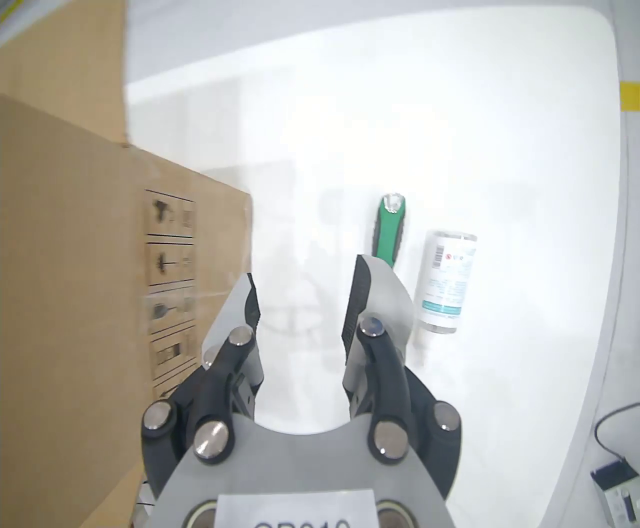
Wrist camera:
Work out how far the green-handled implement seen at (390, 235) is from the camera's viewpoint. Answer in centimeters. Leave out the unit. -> 23.8
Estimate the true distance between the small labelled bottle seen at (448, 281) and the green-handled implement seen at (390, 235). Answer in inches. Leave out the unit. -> 2.7
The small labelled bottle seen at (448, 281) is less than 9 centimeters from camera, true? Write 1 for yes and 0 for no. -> 0
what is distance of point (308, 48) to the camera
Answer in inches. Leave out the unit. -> 10.4
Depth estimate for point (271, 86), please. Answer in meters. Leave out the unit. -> 0.284
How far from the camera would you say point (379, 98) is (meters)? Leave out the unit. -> 0.249
